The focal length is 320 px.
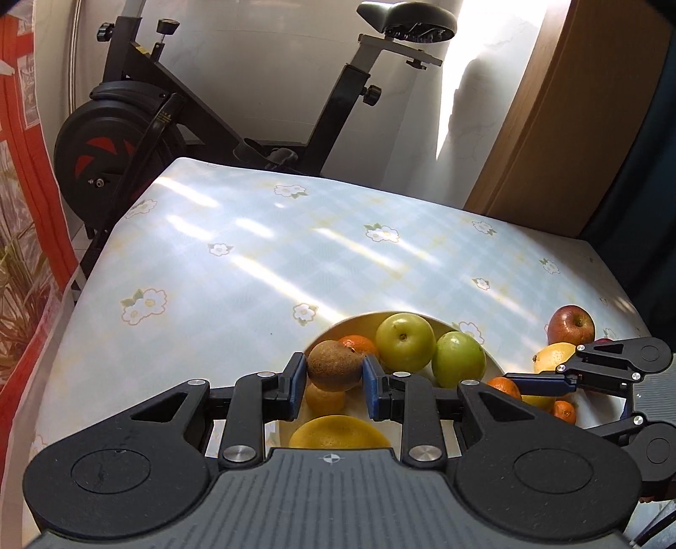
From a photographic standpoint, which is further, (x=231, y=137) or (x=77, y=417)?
(x=231, y=137)

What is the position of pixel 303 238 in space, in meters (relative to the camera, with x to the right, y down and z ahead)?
(-0.031, -0.052, 0.342)

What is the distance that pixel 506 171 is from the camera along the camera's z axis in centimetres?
46.3

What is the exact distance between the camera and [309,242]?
339 mm

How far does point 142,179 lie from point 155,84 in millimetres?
255

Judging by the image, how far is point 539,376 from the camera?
186 mm

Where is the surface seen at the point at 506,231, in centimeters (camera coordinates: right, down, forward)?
(29.5, -9.2, 47.0)

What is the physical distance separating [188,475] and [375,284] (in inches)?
10.96

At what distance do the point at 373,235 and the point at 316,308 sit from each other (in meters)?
0.137

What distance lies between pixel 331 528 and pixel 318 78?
1.033m

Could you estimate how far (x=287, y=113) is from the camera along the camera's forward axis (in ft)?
2.950

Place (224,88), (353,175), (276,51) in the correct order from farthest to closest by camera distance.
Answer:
(353,175) → (224,88) → (276,51)

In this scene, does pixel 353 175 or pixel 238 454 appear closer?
pixel 238 454

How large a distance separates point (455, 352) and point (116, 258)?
0.324 metres

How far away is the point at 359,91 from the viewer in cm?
62.4

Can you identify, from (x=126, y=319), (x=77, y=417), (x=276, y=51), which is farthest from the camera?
(x=276, y=51)

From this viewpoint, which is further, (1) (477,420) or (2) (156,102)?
(2) (156,102)

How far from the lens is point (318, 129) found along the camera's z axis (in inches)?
27.12

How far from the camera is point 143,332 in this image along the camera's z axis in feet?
0.728

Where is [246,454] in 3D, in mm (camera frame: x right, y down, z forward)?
(-19, 37, 61)

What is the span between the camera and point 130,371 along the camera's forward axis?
19.7cm

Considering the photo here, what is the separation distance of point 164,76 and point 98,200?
15.94 inches

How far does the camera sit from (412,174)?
2.846 ft
